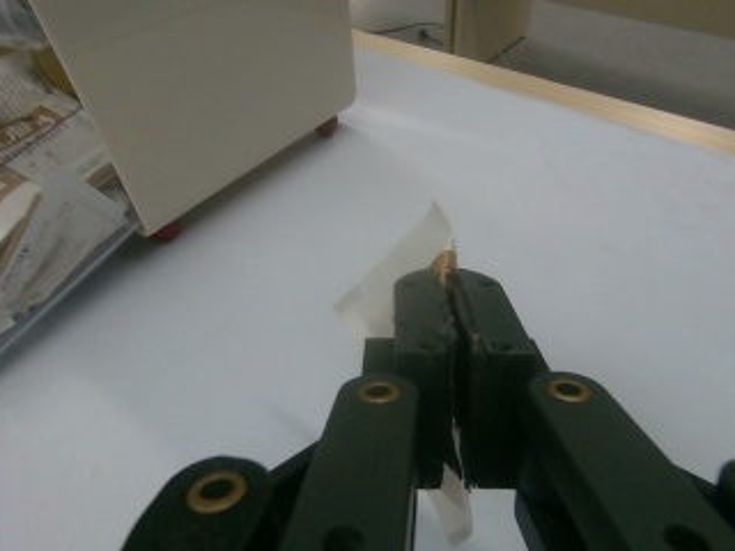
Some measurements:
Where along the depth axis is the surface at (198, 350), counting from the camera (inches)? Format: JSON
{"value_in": 8.3}
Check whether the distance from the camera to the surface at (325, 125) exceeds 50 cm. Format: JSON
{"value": false}
